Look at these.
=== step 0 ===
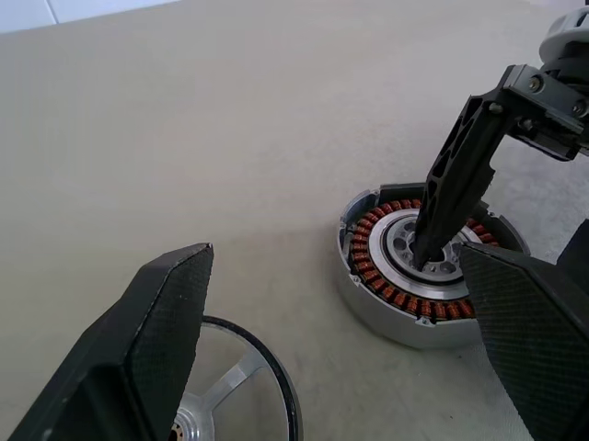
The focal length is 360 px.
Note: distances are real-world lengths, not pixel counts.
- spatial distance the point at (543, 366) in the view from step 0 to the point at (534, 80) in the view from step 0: 9.5 centimetres
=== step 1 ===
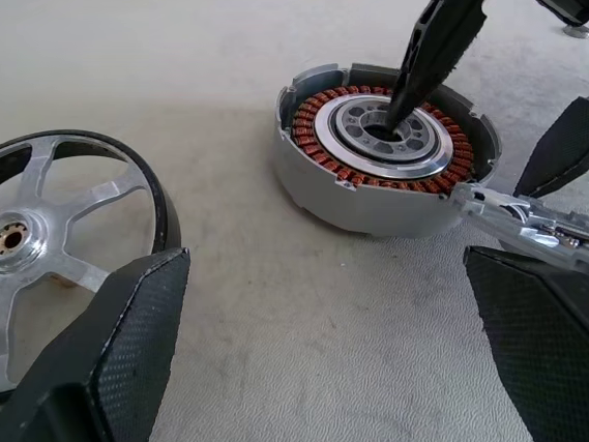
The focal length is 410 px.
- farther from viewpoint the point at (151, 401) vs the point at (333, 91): the point at (333, 91)
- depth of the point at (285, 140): 11.6 centimetres
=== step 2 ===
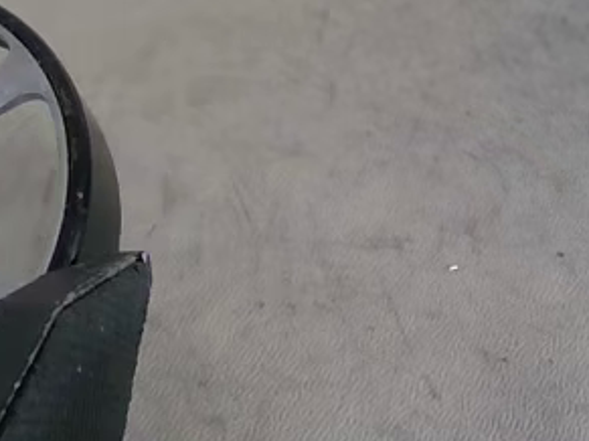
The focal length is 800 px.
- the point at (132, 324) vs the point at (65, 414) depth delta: 2.5 centimetres
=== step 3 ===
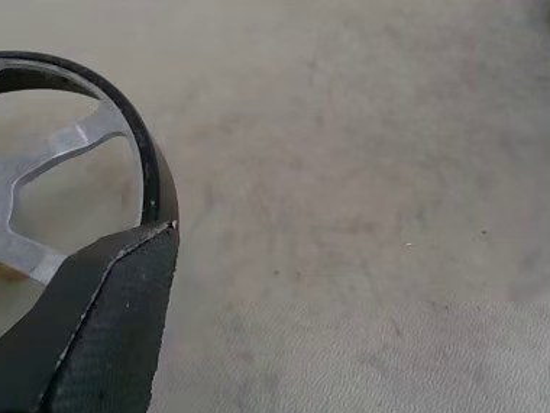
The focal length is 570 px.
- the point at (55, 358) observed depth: 5.8 centimetres
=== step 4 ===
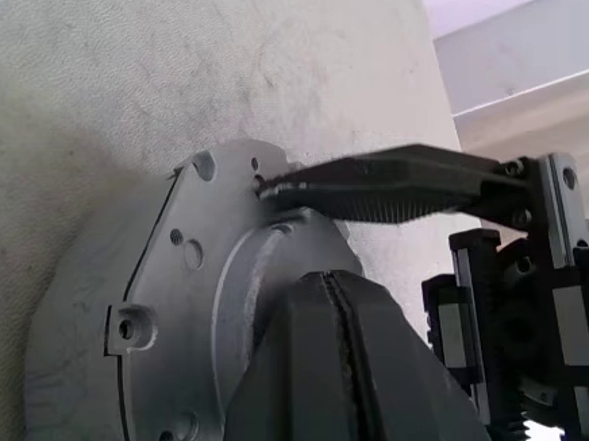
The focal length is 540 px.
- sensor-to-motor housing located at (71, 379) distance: 8.4 centimetres
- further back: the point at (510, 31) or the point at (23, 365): the point at (510, 31)
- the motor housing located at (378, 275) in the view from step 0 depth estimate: 13.0 centimetres
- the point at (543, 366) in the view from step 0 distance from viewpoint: 6.4 centimetres
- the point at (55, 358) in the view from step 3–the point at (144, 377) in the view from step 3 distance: 2.7 centimetres
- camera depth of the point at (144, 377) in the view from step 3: 8.3 centimetres
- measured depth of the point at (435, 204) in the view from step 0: 13.1 centimetres
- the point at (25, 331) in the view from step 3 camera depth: 6.3 centimetres
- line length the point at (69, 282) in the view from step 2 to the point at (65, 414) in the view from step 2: 1.3 centimetres
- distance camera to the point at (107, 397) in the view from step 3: 6.7 centimetres
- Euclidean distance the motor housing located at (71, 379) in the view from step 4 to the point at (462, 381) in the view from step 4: 10.2 centimetres
